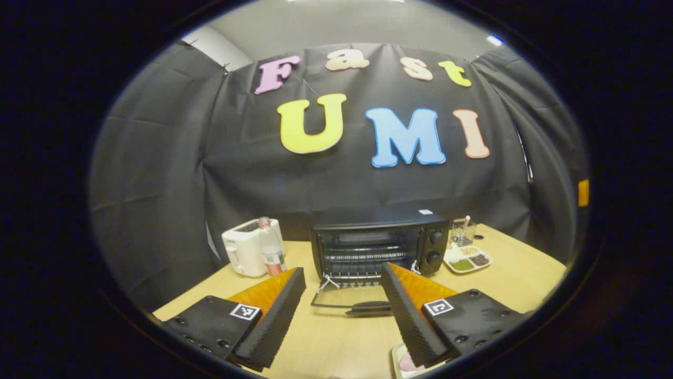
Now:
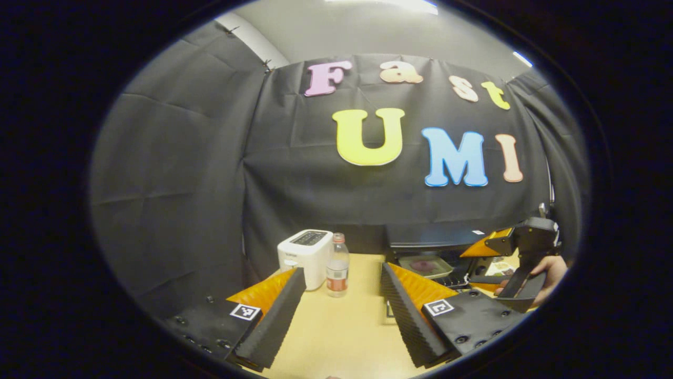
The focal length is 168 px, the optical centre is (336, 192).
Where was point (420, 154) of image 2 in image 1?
[366, 136]
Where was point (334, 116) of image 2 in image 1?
[279, 109]
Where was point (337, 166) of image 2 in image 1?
[283, 157]
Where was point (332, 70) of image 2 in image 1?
[280, 66]
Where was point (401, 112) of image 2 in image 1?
[343, 97]
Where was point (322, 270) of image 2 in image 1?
[260, 256]
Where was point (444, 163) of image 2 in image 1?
[392, 142]
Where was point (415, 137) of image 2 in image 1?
[360, 120]
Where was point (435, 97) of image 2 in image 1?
[382, 79]
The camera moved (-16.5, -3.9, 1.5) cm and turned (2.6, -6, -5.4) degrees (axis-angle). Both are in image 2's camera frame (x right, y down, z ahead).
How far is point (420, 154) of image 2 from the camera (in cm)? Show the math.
In image 1: (366, 136)
Lens distortion: too large to triangulate
Estimated depth ≈ 70.0 cm
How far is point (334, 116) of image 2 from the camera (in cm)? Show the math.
In image 1: (279, 109)
Lens distortion: too large to triangulate
Estimated depth ≈ 79.0 cm
